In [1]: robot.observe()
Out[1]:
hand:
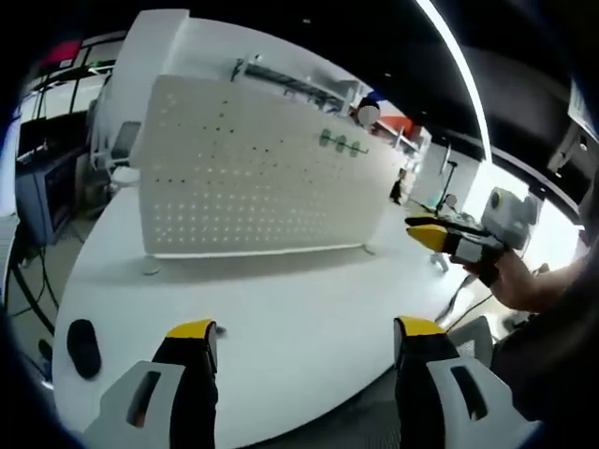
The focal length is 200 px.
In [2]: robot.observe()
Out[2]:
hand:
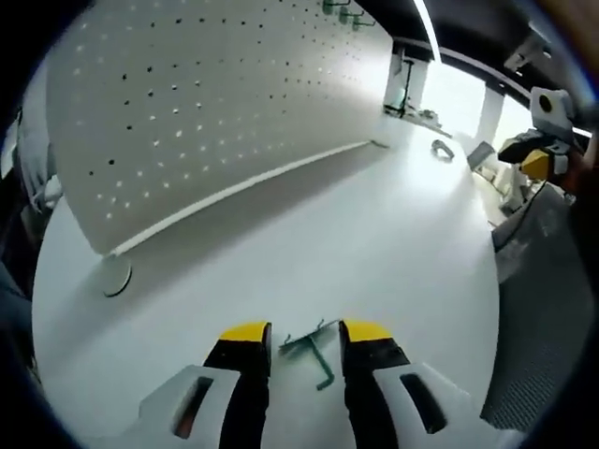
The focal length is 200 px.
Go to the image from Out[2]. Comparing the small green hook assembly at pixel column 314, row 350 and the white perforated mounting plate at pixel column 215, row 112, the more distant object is the white perforated mounting plate.
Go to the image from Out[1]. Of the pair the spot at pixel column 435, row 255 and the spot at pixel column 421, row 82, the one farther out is the spot at pixel column 421, row 82.
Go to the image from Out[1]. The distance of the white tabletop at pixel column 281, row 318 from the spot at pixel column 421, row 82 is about 3.678 metres.
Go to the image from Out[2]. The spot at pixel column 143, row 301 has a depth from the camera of 0.127 metres.
